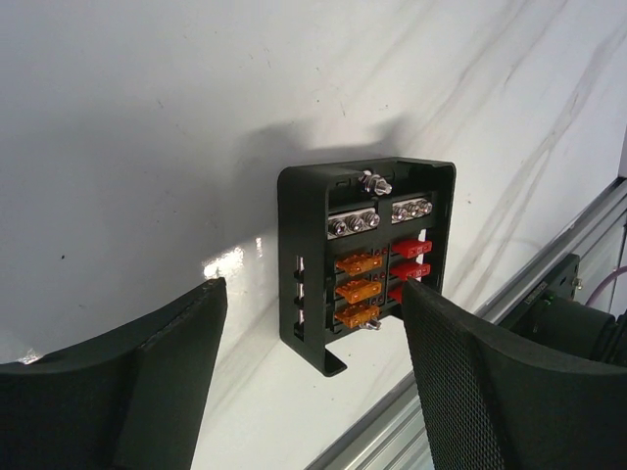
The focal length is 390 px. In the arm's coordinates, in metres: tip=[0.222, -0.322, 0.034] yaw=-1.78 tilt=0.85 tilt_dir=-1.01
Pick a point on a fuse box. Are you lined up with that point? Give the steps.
Fuse box: at (364, 260)
Going straight down, the gripper lands at: (267, 259)
Offset right in the image: about 0.027 m
Offset up in the image: about 0.002 m
Image right, in the arm's axes = (cos(yaw), sin(yaw)) = (cos(-1.78), sin(-1.78)) = (-0.208, -0.978)
Image up, in the arm's axes = (-sin(yaw), cos(yaw)) = (0.978, -0.208)
Move = offset right * image right + offset up * image up = 0.027 * (-0.208, -0.978) + 0.002 * (0.978, -0.208) = (-0.004, -0.027) m
Target = tip + move = (0.222, -0.322) + (-0.004, -0.027) = (0.218, -0.349) m
Distance to move = sqrt((-0.004)^2 + (-0.027)^2) = 0.027 m
Lined up (within 0.02 m)? 0.027 >= 0.02, so no
